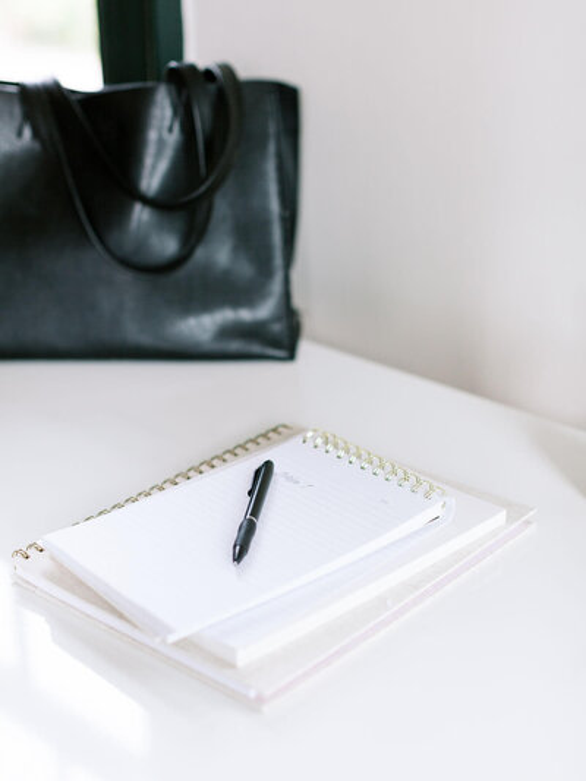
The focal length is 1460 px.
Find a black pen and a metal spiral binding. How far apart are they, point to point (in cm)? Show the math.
Black pen: at (252, 510), depth ≈ 83.3 cm
Metal spiral binding: at (182, 476), depth ≈ 92.5 cm
Offset in the image plane ≈ 4.9 cm
Depth offset = 92.5 − 83.3 = 9.2 cm
Straight-line distance = √(offset in the image plane² + depth offset²) = √(4.9² + 9.2²) = 10.4 cm
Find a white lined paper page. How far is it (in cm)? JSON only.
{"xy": [205, 522], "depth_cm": 83.4}
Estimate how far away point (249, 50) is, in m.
1.273
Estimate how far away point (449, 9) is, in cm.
107.5
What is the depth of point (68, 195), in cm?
113.6
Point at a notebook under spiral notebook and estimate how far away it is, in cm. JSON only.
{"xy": [286, 567], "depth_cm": 78.7}
